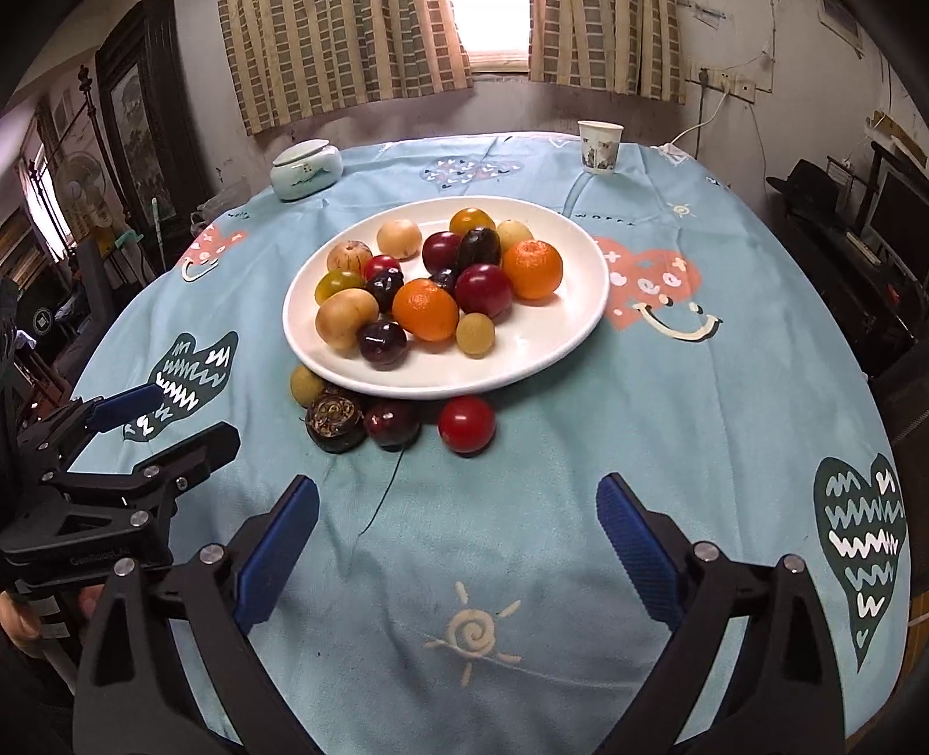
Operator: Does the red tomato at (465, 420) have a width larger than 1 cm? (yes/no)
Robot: Yes
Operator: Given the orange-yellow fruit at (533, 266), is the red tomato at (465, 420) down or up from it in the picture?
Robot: Down
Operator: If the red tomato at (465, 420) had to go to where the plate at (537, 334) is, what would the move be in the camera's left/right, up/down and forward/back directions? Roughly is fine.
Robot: 5 cm to the right, 5 cm up and 6 cm forward
